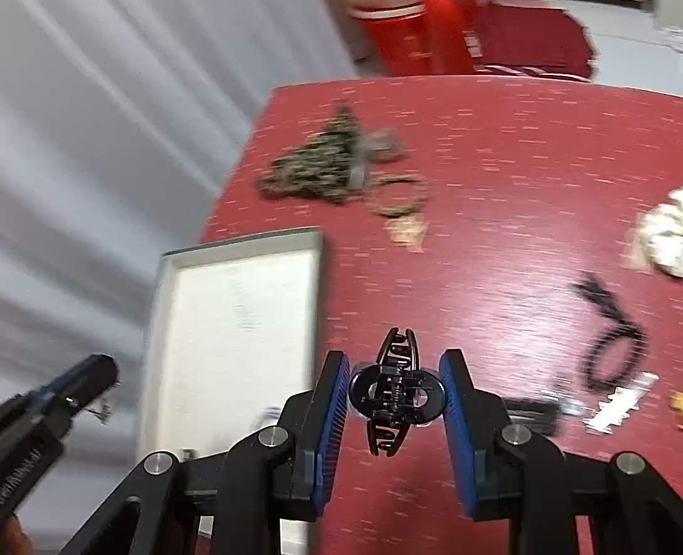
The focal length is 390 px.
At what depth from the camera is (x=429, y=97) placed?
41.5cm

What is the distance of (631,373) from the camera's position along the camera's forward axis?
22.9 cm

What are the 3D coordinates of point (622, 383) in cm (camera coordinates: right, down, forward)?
(21.1, 8.4, 23.0)

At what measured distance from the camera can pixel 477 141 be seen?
0.366 m

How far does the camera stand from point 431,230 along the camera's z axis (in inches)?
13.62

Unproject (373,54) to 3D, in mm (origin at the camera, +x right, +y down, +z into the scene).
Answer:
(101, -862, 1320)

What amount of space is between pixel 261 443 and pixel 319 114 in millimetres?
470

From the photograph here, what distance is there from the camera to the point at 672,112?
0.284m

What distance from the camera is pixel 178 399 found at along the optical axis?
38.2cm

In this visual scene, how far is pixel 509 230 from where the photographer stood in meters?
0.316

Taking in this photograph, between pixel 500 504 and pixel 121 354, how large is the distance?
65.8 cm

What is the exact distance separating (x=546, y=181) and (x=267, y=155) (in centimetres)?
33.7

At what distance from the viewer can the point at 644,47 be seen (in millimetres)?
920

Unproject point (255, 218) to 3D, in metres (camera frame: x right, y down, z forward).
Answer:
(-0.101, -0.067, 0.439)

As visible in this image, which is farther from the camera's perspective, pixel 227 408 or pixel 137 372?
pixel 137 372

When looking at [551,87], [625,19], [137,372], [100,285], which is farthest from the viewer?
[625,19]

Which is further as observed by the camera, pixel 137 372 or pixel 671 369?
pixel 137 372

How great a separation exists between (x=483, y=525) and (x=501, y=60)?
879mm

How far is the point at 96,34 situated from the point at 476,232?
0.582m

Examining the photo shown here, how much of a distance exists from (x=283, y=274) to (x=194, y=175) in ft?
1.241

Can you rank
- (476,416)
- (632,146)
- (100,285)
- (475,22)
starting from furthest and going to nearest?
1. (475,22)
2. (100,285)
3. (632,146)
4. (476,416)

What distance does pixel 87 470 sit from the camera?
0.549 metres

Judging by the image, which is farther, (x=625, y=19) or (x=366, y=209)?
(x=625, y=19)
